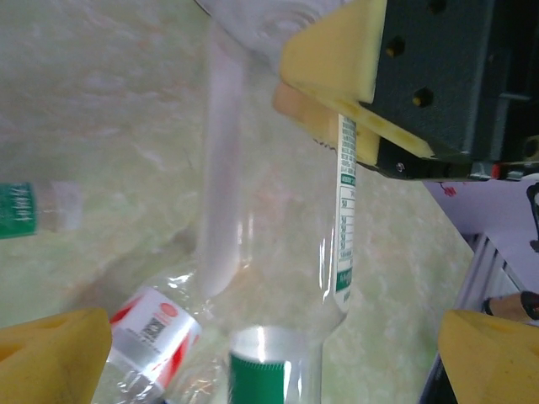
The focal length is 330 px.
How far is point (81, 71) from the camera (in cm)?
33.6
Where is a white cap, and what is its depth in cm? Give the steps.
Pixel: (68, 194)
Opposite edges: (65, 181), (72, 229)
Size in the image = sqrt((72 - 65)^2 + (229 - 181)^2) = 49 px
Actual size ≈ 3.8 cm
Depth = focal length * actual size / size in the image = 330 * 3.8 / 49 = 25.6 cm
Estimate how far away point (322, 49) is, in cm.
11.0
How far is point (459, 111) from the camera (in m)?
0.099
